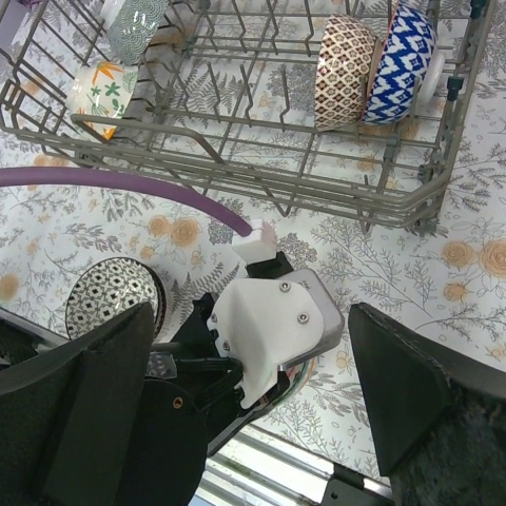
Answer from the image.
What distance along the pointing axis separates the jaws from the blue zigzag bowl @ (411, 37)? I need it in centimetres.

Approximately 28.7 centimetres.

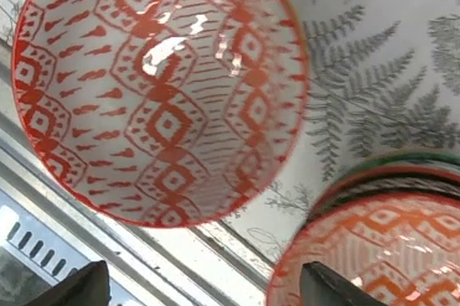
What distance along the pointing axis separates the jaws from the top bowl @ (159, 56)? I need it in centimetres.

Approximately 12.2 centimetres.

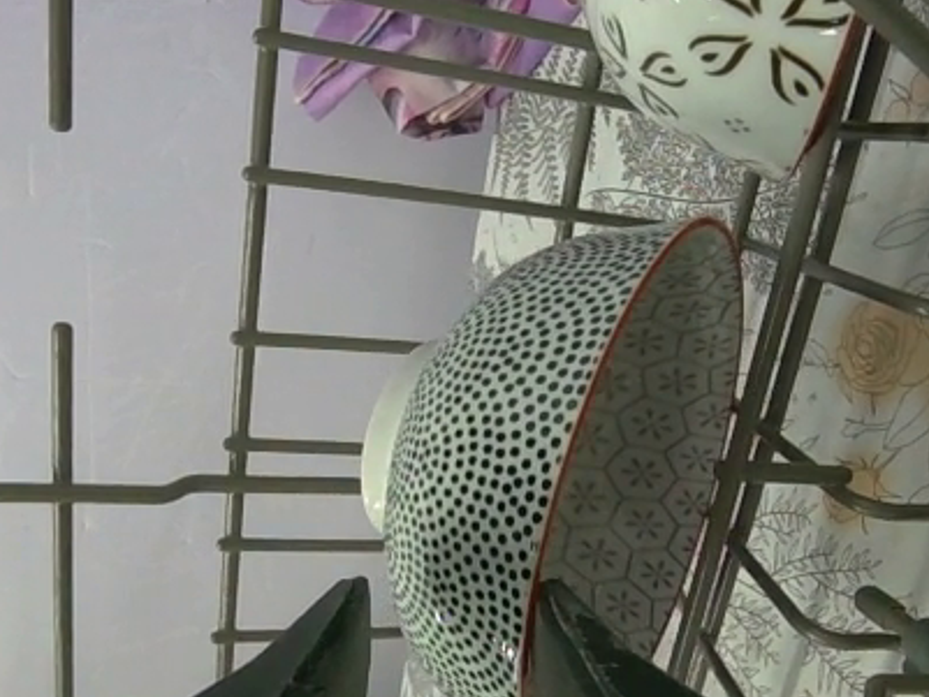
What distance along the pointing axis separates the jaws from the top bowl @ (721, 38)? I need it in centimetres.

Approximately 6.1 centimetres.

